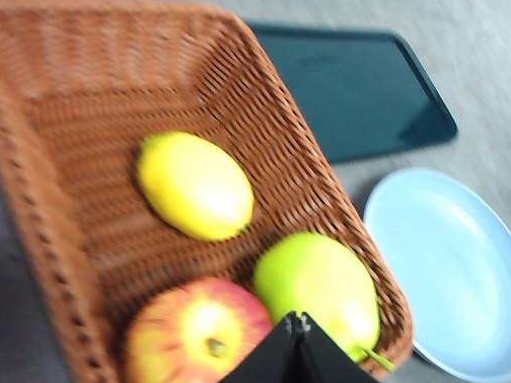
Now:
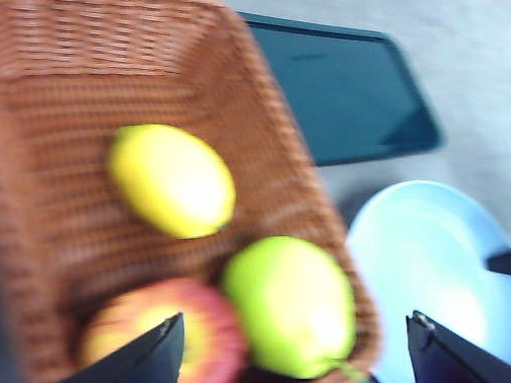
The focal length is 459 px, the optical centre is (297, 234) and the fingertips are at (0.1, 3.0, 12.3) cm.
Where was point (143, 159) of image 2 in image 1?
[168, 167]
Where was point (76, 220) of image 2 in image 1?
[108, 228]
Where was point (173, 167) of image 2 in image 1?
[197, 173]
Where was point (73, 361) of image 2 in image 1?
[115, 360]
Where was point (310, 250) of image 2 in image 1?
[335, 246]
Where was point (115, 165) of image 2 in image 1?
[142, 174]
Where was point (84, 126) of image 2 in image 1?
[108, 139]
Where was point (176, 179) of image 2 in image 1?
[200, 183]
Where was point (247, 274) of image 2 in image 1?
[276, 271]
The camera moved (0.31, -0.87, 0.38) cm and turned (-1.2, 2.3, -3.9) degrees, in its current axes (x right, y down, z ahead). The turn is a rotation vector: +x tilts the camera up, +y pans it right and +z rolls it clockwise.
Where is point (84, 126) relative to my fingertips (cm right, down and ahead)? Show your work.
In image 1: (108, 139)
Lens distortion: small
Corrected for the turn = (108, 139) rotated by (1.2, -2.3, 3.9) degrees = (93, 114)
Shift in y = 114 − 126 = -12 px
Pixels from centre = 114 − 234 = -120 px
Depth = (focal length × move down − pixels from centre × move ahead) ÷ shift = (459 × (-0.87) − (-120) × 0.38) ÷ (-12) = (-399.33 − (-45.6)) ÷ (-12) = -353.73 ÷ (-12) = 29.5 cm
Right of the camera = (x − centre x) × depth ÷ focal length = (84 − 297) × 29.5 ÷ 459 = -13.7 cm
Down from the camera = (y − centre y) × depth ÷ focal length = (126 − 234) × 29.5 ÷ 459 = -6.9 cm
Offset = (right, down, depth) − fingertips = (-13.7, -6.9, 29.5) − (0.1, 3.0, 12.3) = (-13.8, -9.9, 17.2) cm
Would closing now pinch that exact spot? no
